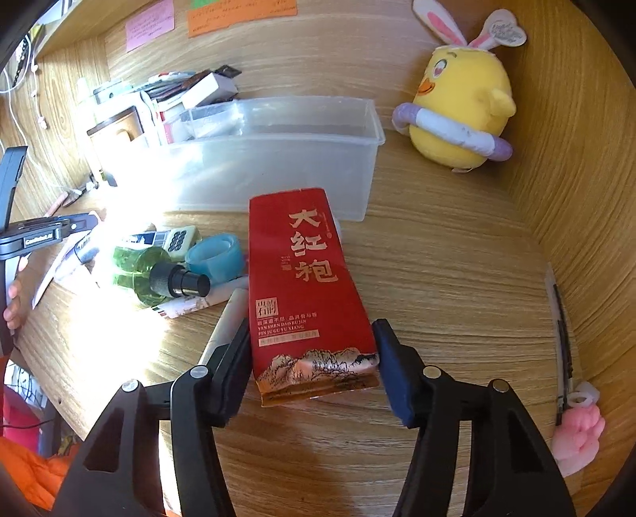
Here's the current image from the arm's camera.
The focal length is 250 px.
From this vantage point, how far off is the spot at (270, 151)?
15.9cm.
From this vantage point, how far off is the spot at (483, 327)?
13.1cm.
From this vantage point, how far off is the spot at (282, 361)?
9.0cm.
From this vantage point, how far off is the spot at (513, 224)?
20.1cm.
From this vantage point, how far off is the spot at (293, 453)?
9.2cm.
From this vantage point, how far off is the spot at (245, 152)?
16.2cm.
